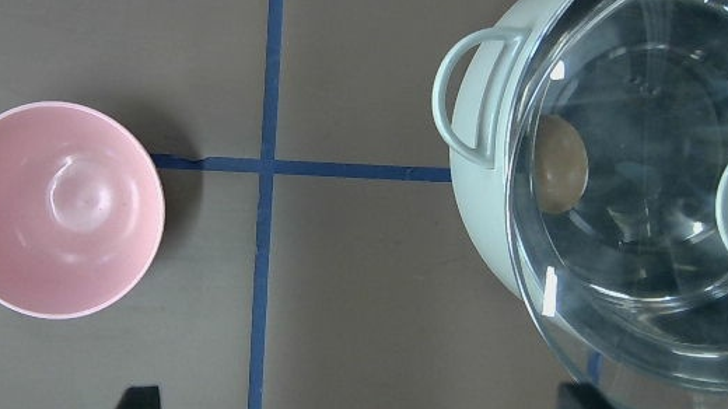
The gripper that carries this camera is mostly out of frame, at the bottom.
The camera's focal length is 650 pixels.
**For a student exercise: find the displacement, in the gripper frame, from the fingertips to the lid.**
Right 7.7 in, then up 1.3 in, then forward 10.3 in

